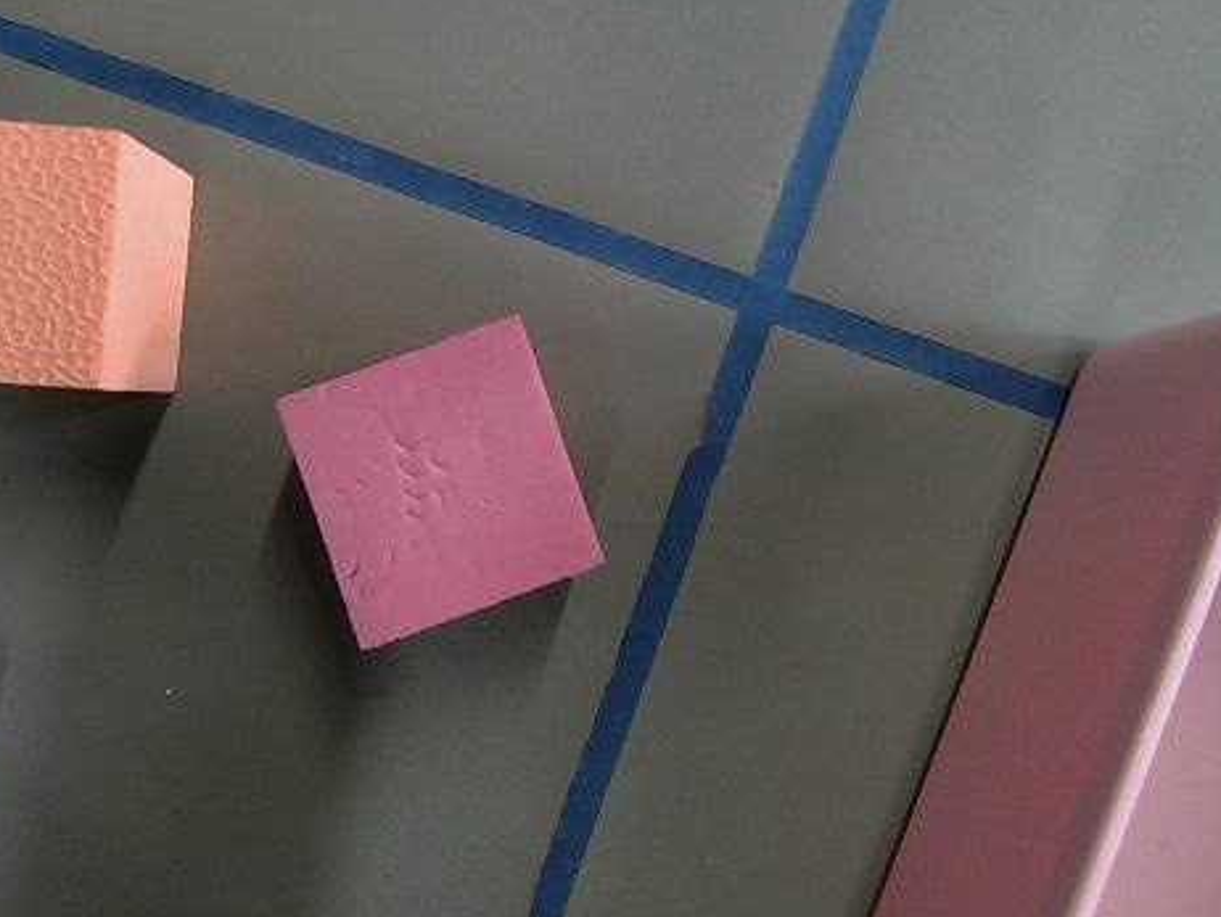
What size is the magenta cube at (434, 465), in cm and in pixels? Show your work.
True size ≈ 6.0 cm
Edge pixels: (397, 358), (483, 605)
Size in pixels = sqrt((483 - 397)^2 + (605 - 358)^2) = 262 px
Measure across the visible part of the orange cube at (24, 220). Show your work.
True size ≈ 5.9 cm
Edge pixels: (10, 381), (33, 125)
Size in pixels = sqrt((33 - 10)^2 + (381 - 125)^2) = 257 px
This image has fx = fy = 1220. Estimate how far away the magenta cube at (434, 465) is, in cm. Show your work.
Depth = focal length * true size / size in pixels = 1220 * 6.0 / 262 = 27.9 cm
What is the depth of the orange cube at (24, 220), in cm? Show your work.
Depth = focal length * true size / size in pixels = 1220 * 5.9 / 257 = 28.0 cm
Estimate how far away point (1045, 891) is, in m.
0.251
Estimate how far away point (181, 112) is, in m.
0.339
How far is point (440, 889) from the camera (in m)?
0.339
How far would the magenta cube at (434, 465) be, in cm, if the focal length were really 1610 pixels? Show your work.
Depth = focal length * true size / size in pixels = 1610 * 6.0 / 262 = 36.9 cm
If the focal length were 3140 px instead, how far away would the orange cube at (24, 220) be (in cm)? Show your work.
Depth = focal length * true size / size in pixels = 3140 * 5.9 / 257 = 72.1 cm
